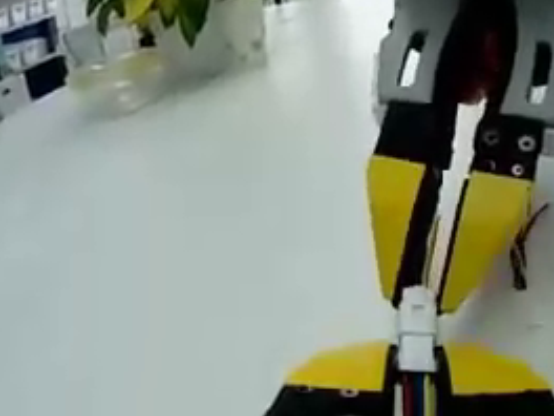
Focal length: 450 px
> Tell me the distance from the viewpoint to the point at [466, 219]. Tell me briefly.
Maybe 13.2 centimetres.
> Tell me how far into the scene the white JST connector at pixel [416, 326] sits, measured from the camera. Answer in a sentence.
The depth is 12.5 centimetres.
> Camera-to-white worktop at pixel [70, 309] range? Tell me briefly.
Roughly 24.5 centimetres.
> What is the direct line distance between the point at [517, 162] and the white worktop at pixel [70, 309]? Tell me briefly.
Looks like 24.9 centimetres.
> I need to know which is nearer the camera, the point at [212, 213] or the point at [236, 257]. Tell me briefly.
The point at [236, 257], by the look of it.
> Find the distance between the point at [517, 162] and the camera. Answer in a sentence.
The camera is 12.8 centimetres from the point at [517, 162].
